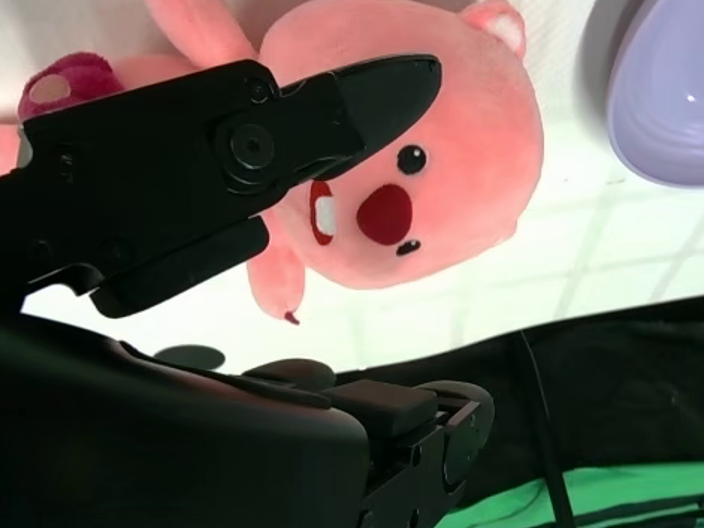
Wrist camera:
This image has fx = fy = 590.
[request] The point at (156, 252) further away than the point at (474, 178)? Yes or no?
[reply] No
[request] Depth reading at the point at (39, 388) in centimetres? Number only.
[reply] 5.6
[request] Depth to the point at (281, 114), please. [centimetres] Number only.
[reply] 9.4
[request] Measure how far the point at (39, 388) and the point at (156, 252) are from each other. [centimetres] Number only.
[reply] 3.0
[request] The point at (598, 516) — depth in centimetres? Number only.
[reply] 100.0
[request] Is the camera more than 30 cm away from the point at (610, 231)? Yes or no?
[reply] Yes
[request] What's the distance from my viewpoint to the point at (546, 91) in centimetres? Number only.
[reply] 28.4
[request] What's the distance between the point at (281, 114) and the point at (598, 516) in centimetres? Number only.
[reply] 111.6
